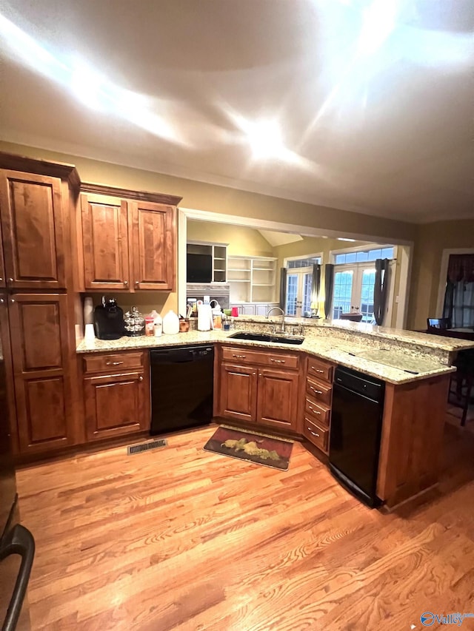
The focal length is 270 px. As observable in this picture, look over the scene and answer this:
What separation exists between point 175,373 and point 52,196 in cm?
174

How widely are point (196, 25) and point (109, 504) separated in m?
2.82

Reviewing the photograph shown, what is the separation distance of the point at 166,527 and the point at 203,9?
2754 millimetres

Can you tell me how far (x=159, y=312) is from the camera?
3.04 metres

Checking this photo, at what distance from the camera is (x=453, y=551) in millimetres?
1545

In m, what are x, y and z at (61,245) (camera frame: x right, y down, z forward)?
(-1.37, -0.55, 2.09)

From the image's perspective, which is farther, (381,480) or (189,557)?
(381,480)

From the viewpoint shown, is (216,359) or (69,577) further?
(216,359)

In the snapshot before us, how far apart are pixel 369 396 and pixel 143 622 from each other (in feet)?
5.52

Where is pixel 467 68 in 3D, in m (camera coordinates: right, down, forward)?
(1.28, -1.38, 1.49)

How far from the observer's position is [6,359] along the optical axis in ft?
6.57

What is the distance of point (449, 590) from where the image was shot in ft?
4.42

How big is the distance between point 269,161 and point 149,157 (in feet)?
3.98

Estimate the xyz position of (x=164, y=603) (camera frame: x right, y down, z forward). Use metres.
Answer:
(-0.35, 1.38, 1.29)

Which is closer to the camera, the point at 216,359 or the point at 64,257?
the point at 64,257

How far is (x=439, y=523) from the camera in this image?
5.68 ft

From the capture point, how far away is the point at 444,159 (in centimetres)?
258

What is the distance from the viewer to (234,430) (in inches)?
109

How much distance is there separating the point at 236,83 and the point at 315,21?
1.81 feet

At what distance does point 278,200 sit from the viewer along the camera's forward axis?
356 centimetres

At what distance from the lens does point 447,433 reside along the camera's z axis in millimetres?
2785

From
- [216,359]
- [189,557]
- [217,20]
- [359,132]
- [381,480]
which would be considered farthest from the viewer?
[216,359]

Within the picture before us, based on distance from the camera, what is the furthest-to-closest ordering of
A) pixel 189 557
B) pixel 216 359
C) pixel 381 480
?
pixel 216 359
pixel 381 480
pixel 189 557
